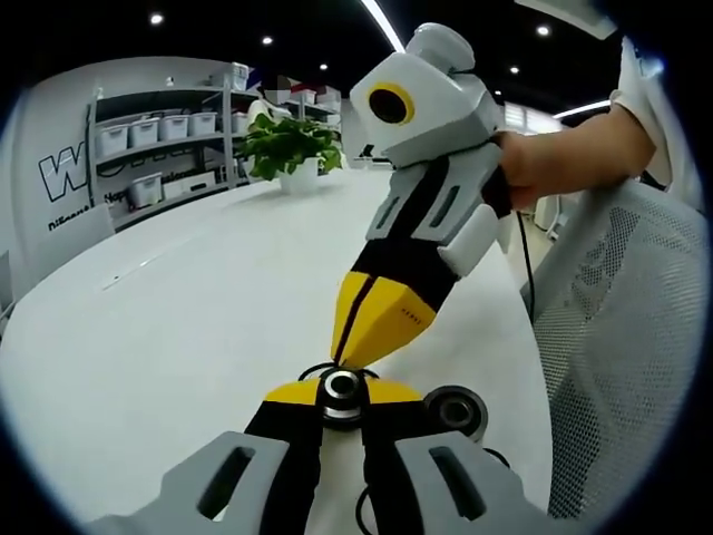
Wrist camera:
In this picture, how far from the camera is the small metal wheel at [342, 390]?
approx. 4.9 inches

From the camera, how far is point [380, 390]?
approx. 3.6 inches

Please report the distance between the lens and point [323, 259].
approx. 12.3 inches

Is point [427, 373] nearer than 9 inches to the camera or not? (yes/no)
yes

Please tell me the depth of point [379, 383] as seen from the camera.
approx. 3.9 inches

